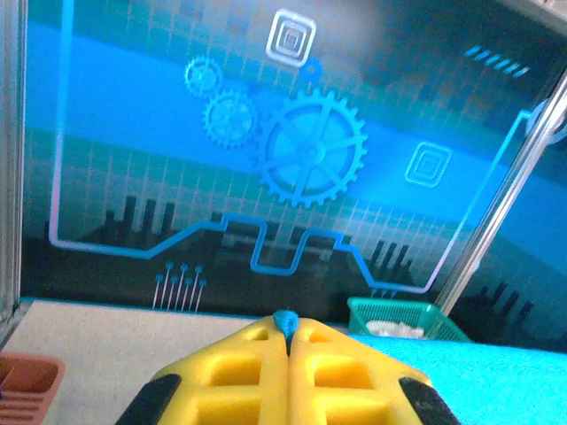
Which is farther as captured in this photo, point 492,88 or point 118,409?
point 492,88

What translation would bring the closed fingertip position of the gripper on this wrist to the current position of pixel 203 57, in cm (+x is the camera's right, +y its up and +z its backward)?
(-16.2, 34.2, -59.3)

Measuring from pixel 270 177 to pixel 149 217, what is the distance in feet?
0.979

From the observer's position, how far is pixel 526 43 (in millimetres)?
825

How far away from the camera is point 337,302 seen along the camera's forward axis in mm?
1048

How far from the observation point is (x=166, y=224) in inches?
32.18

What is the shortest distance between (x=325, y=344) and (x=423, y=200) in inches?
37.95

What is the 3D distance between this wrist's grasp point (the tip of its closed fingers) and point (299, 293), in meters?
0.930

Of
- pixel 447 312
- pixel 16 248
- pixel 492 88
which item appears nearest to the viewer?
pixel 16 248

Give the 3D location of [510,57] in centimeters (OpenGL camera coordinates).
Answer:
(55.4, 37.8, -83.1)

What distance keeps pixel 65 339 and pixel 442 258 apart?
40.39 inches

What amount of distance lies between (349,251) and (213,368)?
93.5cm

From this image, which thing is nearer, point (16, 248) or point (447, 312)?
point (16, 248)

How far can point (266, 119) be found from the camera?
0.768 meters

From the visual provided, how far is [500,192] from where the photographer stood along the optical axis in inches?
39.25

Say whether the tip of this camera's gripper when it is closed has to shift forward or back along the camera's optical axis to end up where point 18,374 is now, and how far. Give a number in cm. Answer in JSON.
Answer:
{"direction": "forward", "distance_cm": 35.4}

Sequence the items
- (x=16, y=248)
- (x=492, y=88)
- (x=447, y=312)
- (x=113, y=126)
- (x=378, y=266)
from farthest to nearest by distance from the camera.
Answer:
1. (x=447, y=312)
2. (x=378, y=266)
3. (x=492, y=88)
4. (x=16, y=248)
5. (x=113, y=126)

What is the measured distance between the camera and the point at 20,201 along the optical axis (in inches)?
28.11

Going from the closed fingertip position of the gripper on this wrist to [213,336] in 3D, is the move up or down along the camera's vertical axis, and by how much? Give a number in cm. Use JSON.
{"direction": "down", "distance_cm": 27.9}

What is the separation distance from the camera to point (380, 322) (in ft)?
3.473

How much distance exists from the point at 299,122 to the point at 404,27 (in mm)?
306

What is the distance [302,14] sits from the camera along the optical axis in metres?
0.693

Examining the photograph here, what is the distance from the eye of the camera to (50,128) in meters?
0.674

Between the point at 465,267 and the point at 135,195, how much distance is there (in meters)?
0.964

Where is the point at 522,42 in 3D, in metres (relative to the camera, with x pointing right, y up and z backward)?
(0.575, 0.408, -0.822)

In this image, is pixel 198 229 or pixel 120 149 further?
pixel 198 229

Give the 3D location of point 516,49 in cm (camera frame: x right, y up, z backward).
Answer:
(56.5, 39.4, -82.6)
